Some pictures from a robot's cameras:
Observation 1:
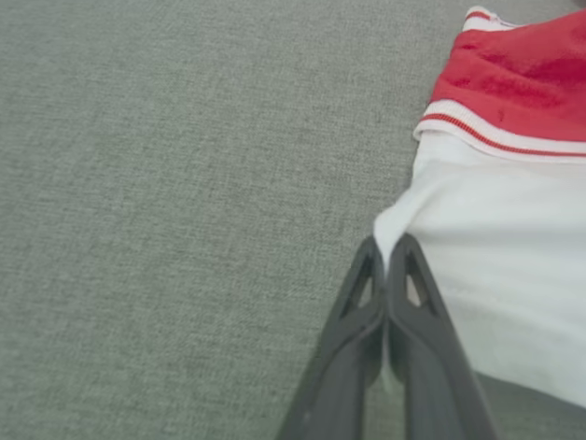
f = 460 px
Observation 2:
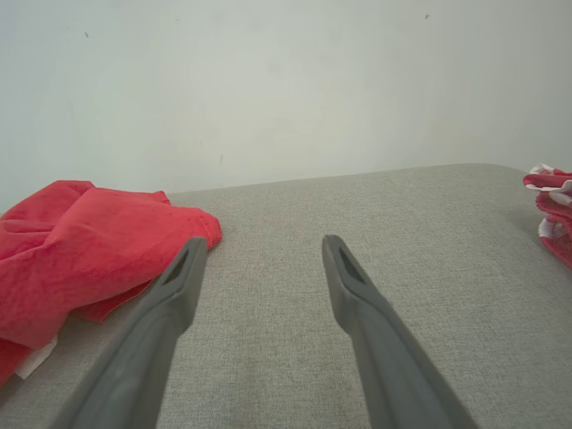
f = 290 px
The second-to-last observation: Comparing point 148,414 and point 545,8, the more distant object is point 545,8.
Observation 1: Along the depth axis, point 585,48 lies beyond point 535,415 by 63 mm.
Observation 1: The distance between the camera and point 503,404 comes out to 116 mm.
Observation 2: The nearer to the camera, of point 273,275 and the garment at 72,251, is the garment at 72,251.
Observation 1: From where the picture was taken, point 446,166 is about 153 mm away.
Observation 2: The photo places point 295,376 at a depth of 170 mm.
